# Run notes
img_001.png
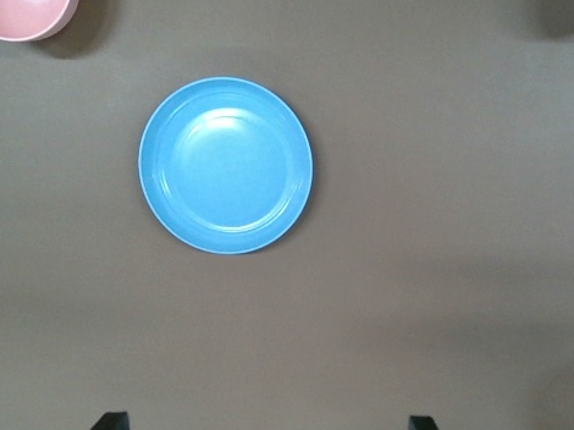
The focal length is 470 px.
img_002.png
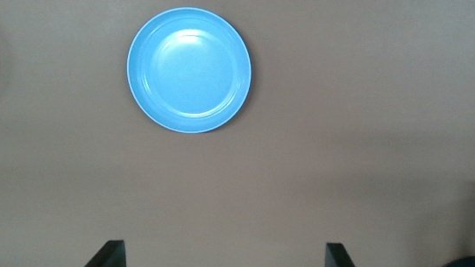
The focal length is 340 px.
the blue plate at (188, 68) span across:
201 mm
